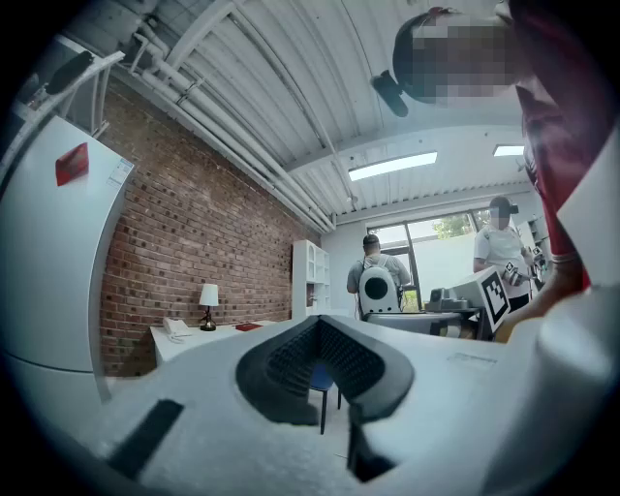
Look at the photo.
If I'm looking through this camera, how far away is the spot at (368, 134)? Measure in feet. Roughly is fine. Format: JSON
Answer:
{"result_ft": 5}
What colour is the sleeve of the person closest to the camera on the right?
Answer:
The sleeve is red.
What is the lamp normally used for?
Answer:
It is used to light up the area around it.
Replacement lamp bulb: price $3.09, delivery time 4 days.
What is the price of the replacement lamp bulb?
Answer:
$3.09
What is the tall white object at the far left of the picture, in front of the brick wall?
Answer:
It looks like a refrigerator.
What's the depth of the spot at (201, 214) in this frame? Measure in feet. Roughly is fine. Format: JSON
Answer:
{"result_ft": 4}
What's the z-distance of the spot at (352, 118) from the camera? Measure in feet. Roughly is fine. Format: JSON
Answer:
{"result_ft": 5}
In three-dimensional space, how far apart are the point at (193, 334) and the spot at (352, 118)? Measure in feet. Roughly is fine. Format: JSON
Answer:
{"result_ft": 9}
